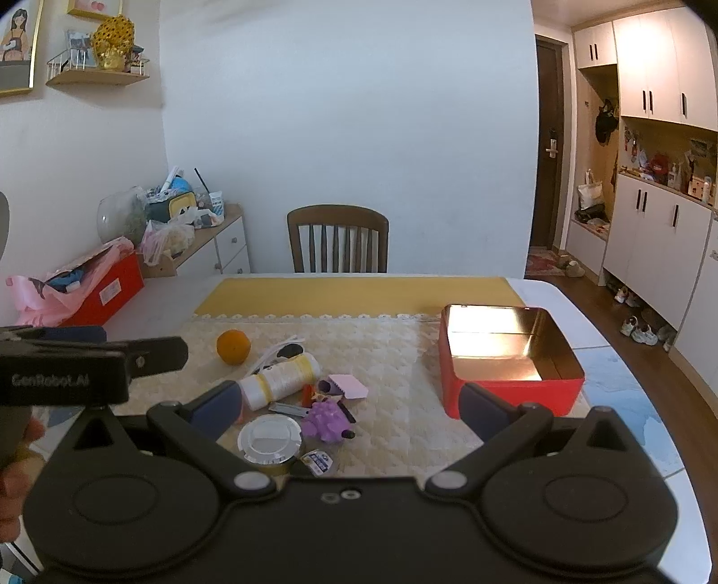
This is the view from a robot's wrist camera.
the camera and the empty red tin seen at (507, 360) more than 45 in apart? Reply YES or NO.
NO
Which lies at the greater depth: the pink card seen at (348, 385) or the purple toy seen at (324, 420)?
the pink card
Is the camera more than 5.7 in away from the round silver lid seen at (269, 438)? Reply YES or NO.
YES
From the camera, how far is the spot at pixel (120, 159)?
about 36 in
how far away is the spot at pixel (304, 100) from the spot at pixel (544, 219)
about 104 in
